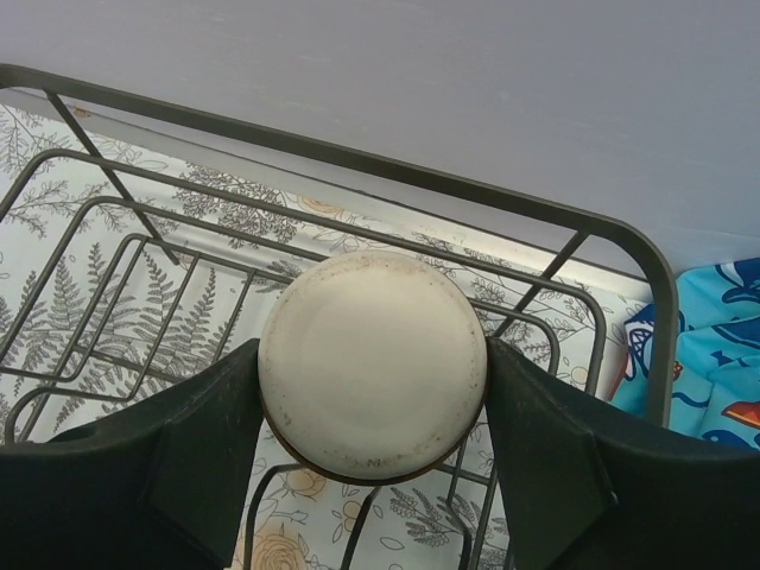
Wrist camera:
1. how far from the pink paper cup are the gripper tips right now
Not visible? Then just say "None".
None
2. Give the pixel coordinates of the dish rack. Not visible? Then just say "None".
(356, 162)
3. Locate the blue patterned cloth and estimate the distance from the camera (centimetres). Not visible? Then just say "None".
(720, 344), 22.2 cm
